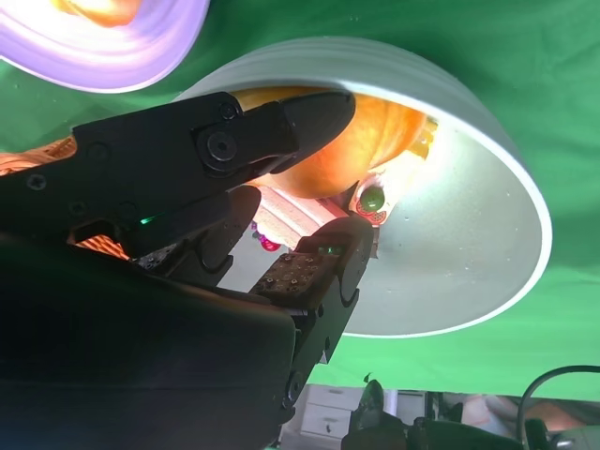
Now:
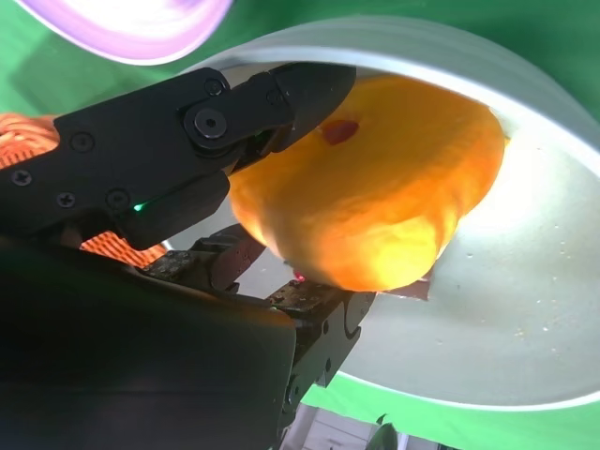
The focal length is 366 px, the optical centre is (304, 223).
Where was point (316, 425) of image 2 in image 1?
[310, 406]
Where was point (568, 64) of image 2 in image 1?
[469, 60]
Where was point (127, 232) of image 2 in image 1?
on the gripper
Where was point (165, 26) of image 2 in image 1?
[131, 58]
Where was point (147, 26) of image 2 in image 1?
[114, 59]
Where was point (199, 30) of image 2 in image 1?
[166, 60]
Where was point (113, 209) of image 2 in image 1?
on the gripper
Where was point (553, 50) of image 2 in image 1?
[456, 51]
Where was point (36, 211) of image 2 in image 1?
on the gripper
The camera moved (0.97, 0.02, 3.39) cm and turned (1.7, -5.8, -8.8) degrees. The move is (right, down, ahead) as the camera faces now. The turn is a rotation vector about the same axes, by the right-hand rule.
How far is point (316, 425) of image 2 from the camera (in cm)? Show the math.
In image 1: (310, 406)
Lens distortion: small
Corrected for the turn = (310, 406) rotated by (-1.7, 5.8, 8.8) degrees = (318, 422)
Shift in y = 422 - 425 = -3 px, too small to triangulate
Estimated depth ≈ 197.0 cm
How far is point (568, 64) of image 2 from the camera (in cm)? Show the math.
In image 1: (469, 60)
Lens distortion: small
Corrected for the turn = (469, 60) rotated by (-1.7, 5.8, 8.8) degrees = (537, 95)
Shift in x = 537 - 568 = -31 px
Pixels from centre = 537 - 304 = 233 px
Depth = (focal length · move right - pixels from centre · move ahead) / shift = (366 · 0.97 - 233 · 3.39) / (-31) = (355.02 - 789.87) / (-31) = -434.85 / (-31) = 14.0 cm
